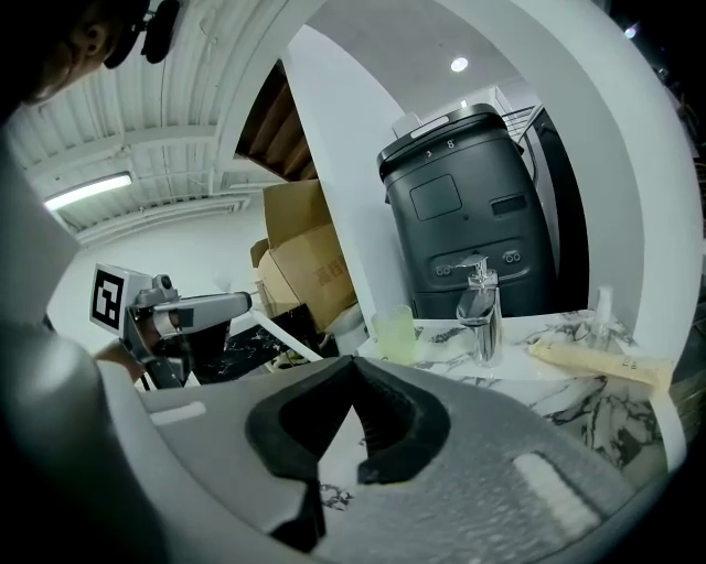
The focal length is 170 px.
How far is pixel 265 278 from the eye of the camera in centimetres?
90.3

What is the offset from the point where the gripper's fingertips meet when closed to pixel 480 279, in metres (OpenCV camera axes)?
(0.172, -0.053, 0.080)

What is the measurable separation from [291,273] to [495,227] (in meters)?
0.783

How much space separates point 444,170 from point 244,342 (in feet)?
2.883

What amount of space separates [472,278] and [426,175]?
0.451 meters

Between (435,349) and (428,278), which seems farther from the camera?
(428,278)

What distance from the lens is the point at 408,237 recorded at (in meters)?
0.608

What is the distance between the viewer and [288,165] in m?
1.881

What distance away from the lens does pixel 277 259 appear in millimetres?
687

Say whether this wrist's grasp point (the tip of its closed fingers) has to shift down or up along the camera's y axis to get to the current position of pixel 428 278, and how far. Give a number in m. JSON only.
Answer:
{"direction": "up", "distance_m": 0.057}

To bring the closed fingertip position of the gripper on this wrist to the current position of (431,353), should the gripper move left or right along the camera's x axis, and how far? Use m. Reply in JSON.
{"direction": "right", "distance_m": 0.154}

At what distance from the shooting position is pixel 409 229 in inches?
23.20

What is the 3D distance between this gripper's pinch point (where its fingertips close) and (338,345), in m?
1.066

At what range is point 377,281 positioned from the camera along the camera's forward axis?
75.5 centimetres

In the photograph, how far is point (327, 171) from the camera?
658mm

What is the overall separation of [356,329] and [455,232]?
2.654 ft

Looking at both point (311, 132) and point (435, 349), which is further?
point (311, 132)

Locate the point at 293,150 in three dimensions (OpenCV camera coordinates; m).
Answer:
(-0.746, -1.616, 1.712)

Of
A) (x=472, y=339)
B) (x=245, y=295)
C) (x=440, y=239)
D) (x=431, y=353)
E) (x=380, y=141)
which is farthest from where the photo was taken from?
(x=380, y=141)

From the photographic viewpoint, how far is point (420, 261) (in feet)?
1.936

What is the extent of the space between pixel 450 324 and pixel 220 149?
2498 millimetres

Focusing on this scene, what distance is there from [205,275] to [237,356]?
2.865 m

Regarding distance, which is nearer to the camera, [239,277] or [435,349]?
[435,349]

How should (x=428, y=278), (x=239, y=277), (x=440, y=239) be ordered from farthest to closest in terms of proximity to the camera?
(x=239, y=277), (x=428, y=278), (x=440, y=239)

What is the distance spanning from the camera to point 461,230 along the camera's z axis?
462 millimetres

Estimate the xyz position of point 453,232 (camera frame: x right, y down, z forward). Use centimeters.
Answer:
(32.2, -14.9, 47.8)

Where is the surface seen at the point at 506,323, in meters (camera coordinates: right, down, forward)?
(0.263, 0.076, 0.221)
